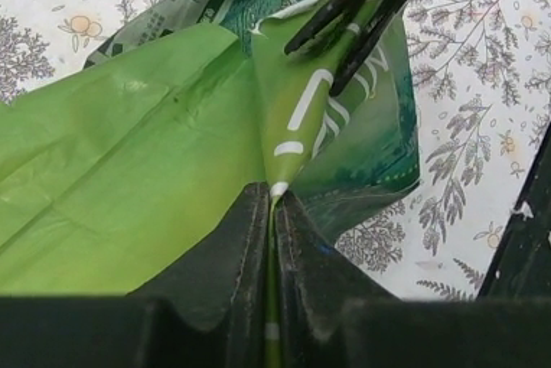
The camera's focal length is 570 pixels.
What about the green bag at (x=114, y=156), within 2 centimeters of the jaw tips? No.
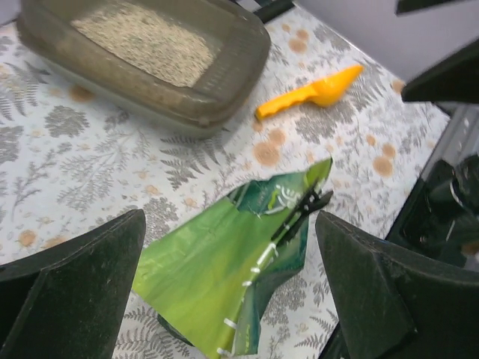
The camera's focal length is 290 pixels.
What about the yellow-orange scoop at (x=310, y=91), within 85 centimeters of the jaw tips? Yes.
